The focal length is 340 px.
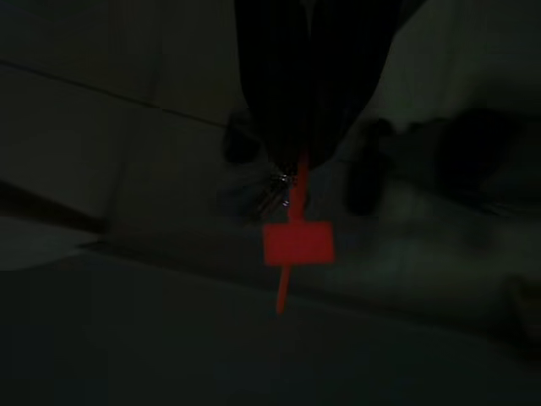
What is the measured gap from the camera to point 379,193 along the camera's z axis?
65.6 centimetres

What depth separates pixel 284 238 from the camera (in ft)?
0.376

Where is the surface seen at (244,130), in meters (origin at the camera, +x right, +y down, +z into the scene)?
(-0.050, -0.150, 0.647)

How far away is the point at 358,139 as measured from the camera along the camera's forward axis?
25.12 inches

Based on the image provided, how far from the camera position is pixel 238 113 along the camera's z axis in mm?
651

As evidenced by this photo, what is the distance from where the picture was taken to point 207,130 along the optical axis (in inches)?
25.85

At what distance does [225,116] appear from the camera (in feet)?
2.167

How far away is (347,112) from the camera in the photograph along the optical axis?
0.079 meters

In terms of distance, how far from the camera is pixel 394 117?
650mm

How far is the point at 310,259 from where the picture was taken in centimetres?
11.2

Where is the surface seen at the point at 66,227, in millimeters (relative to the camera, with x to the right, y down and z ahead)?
(-347, 31, 565)
